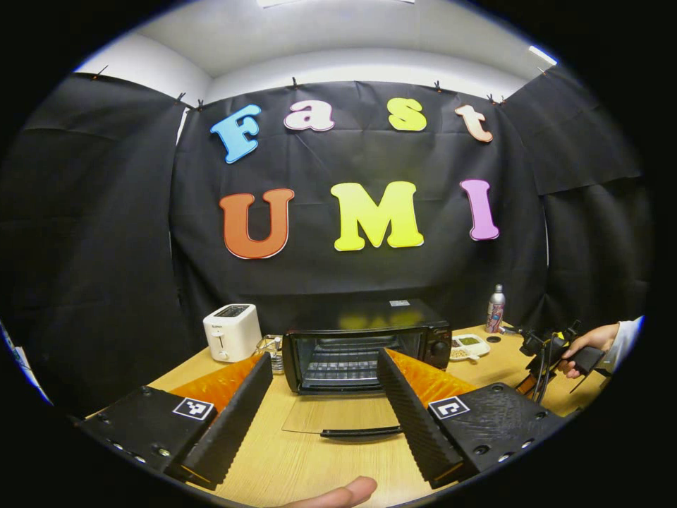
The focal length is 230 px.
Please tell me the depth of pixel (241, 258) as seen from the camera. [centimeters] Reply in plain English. Pixel (241, 258) sits 79.5 cm from the camera.
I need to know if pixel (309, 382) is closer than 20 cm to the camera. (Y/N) N
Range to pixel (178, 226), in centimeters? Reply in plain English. The distance between the lens and pixel (178, 226) is 75.5 cm.
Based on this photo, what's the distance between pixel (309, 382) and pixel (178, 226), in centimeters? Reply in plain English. The direct distance between pixel (309, 382) and pixel (178, 226) works out to 82.5 cm.
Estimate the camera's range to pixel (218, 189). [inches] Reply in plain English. Pixel (218, 189) sits 31.2 in from the camera.
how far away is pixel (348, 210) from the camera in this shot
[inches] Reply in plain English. Pixel (348, 210) has a depth from the camera of 32.0 in.
